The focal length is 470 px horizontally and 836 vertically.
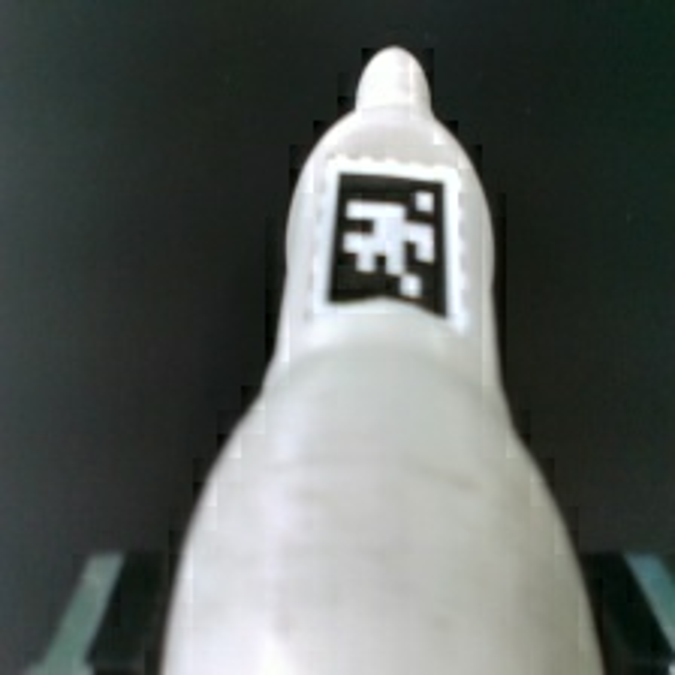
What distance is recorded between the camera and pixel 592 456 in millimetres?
124

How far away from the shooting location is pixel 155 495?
10.6 centimetres

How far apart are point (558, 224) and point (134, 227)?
0.410ft

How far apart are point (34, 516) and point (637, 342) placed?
156mm

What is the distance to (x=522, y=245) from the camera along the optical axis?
0.472ft

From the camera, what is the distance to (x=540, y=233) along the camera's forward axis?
146 mm

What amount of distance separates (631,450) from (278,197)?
10.3 centimetres

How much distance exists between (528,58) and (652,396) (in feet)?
0.257

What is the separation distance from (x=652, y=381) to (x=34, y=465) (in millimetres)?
158

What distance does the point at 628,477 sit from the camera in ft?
0.404

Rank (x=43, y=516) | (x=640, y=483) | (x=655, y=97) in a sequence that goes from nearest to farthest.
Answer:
(x=43, y=516) → (x=640, y=483) → (x=655, y=97)

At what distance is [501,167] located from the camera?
15.3 cm

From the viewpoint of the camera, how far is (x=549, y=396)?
0.128 meters

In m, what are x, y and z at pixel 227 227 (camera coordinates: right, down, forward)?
(-0.032, -0.016, 0.132)

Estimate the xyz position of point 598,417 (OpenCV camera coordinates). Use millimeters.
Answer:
(68, 13, 128)

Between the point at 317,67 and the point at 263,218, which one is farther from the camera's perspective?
the point at 317,67

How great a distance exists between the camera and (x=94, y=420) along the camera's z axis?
0.361ft

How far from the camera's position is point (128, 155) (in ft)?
0.444

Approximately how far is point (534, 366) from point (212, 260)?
89mm

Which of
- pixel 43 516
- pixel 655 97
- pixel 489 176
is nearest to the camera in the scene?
pixel 43 516

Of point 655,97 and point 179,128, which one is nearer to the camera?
point 179,128

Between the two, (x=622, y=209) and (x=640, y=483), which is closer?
(x=640, y=483)

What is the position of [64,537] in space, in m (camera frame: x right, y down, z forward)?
(-0.059, 0.025, 0.101)
